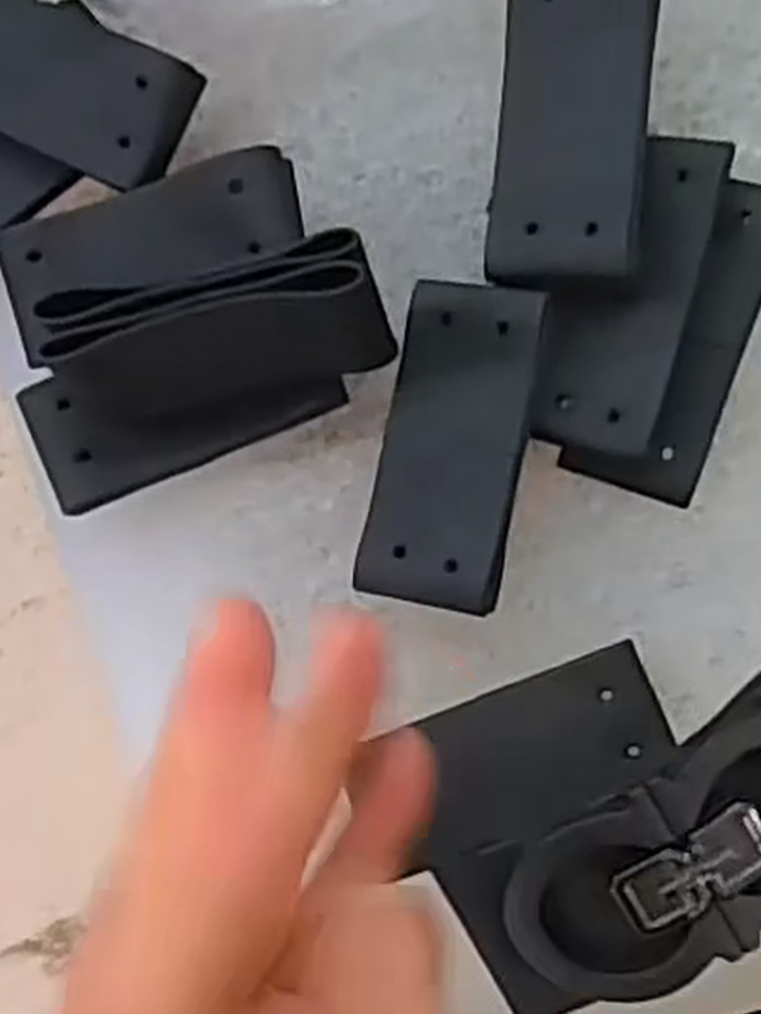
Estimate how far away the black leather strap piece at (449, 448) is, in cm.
22.4
